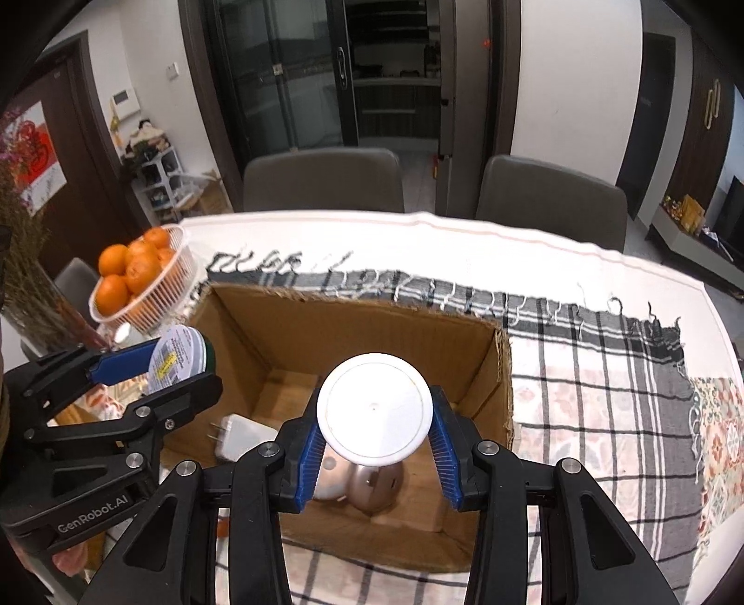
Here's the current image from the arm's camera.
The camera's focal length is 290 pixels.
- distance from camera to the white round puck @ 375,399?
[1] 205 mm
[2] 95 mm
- 2
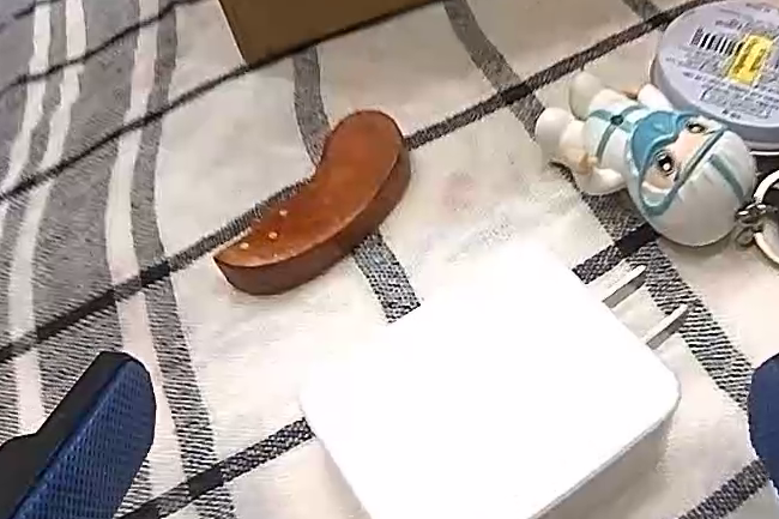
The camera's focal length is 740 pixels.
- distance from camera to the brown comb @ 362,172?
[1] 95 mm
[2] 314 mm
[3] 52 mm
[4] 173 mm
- 4
